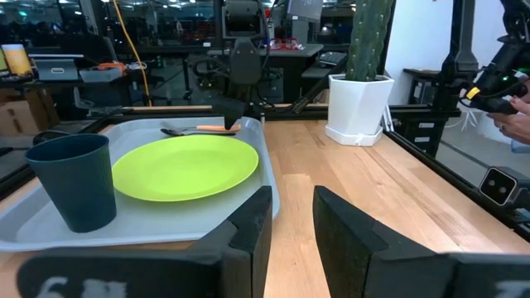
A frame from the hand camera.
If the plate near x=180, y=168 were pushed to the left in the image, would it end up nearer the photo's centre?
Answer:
no
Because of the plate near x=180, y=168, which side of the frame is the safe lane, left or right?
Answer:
right
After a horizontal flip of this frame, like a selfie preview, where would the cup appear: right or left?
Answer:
right
